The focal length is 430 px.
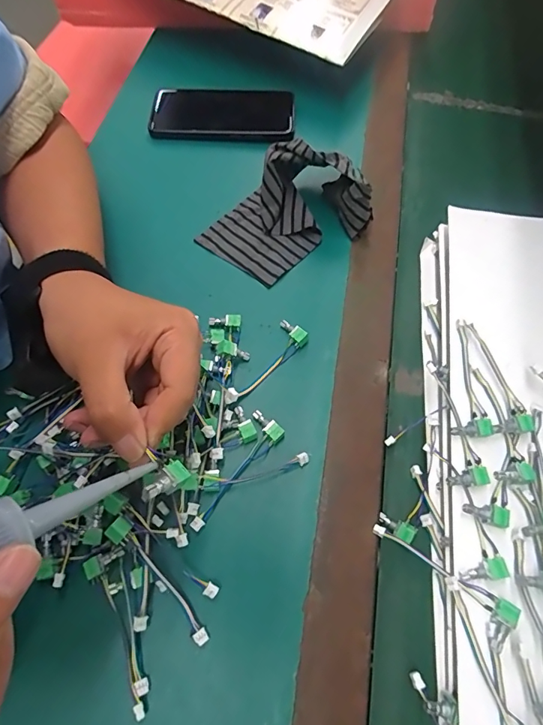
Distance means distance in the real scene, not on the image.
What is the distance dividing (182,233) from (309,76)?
242mm

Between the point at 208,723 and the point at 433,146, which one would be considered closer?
the point at 208,723

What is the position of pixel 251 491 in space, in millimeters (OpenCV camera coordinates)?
(-15, 96, 316)

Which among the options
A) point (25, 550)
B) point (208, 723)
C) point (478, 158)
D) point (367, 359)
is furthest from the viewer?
point (478, 158)

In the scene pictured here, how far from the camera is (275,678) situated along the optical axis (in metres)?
0.263

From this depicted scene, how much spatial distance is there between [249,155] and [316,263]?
0.187m

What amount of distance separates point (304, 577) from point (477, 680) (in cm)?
11.6

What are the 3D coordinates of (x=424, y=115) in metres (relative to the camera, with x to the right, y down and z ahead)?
(0.201, -0.326, 0.562)

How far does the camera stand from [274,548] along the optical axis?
0.979 ft

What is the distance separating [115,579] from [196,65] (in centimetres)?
58.2

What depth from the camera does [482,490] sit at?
0.295 metres

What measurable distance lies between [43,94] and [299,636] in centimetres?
44.8

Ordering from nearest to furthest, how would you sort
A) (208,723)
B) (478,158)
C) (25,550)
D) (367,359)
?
(25,550)
(208,723)
(367,359)
(478,158)

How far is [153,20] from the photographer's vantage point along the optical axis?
557mm

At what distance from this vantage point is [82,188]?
354 millimetres

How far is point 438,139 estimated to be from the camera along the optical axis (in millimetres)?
543

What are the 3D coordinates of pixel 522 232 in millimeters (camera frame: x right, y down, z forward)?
(230, -119, 390)

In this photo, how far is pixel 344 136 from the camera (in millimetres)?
489

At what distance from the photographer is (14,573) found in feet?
0.463

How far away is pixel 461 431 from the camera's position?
1.010 ft

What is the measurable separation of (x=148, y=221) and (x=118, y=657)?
1.587 ft

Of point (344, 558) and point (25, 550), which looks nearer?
point (25, 550)
